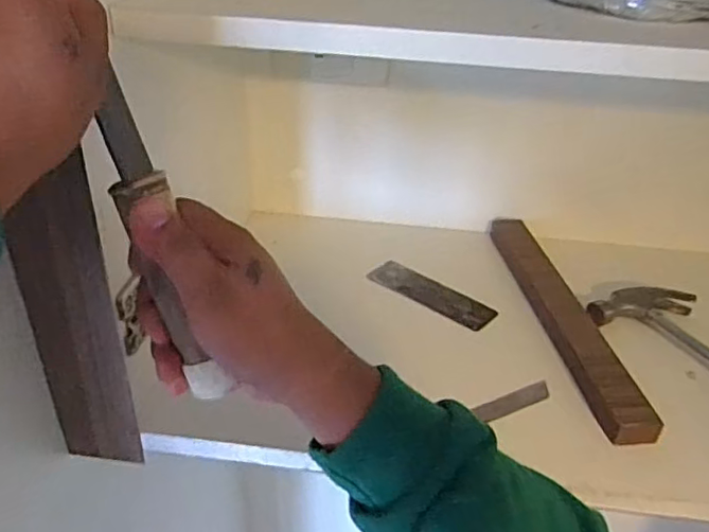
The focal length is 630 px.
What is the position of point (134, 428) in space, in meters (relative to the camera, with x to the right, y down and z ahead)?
(-0.163, 0.120, 0.463)

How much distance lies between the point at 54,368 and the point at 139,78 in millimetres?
295

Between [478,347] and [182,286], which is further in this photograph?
[478,347]

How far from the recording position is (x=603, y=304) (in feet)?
1.886

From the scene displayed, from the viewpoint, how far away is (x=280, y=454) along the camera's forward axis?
0.465m

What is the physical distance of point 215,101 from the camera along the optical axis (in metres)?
0.653

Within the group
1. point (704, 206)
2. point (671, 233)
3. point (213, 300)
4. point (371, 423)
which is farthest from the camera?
point (671, 233)

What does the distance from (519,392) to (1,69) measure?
1.393 feet

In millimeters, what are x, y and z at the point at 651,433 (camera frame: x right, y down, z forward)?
(220, 125, 465)

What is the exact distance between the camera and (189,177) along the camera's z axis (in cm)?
68.0

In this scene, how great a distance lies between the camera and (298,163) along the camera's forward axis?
0.728m

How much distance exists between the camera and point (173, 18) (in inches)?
20.56

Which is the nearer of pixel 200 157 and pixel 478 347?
pixel 478 347

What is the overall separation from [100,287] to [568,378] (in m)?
0.370

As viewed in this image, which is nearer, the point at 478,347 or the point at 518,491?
the point at 518,491

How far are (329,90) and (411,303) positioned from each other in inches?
9.82

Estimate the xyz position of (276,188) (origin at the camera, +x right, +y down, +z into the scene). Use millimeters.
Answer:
(-93, -92, 741)

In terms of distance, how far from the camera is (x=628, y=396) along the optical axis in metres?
0.484

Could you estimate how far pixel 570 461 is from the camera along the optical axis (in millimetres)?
454

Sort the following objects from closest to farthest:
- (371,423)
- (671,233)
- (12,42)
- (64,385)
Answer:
(12,42) < (371,423) < (64,385) < (671,233)

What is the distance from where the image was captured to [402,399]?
349mm

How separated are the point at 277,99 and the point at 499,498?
1.578 feet

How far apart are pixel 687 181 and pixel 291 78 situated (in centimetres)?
53.2
